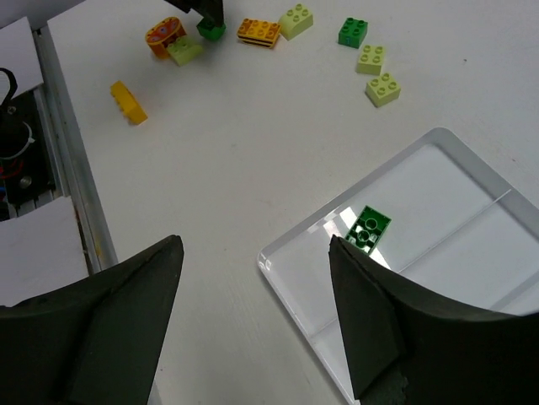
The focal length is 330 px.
Query: Which edge of the image, left or right, should be trimmed inward to remove the orange lego at x=257, y=33 while keeping the dark green lego at x=371, y=224?
Result: Left.
Query: Turn the image upside down: which of the orange lego at x=257, y=33 or the dark green lego at x=371, y=224 would now appear higher?
Result: The dark green lego.
Query: If a banner gradually covered the image from the top down, which of the orange lego at x=257, y=33 or the dark green lego at x=371, y=224 would be hidden first?
Result: The orange lego.
Query: If a spotlight sweeping sideways lit the orange lego at x=257, y=33 first and then the dark green lego at x=371, y=224, which way was it moving, right or left?
Result: Right.
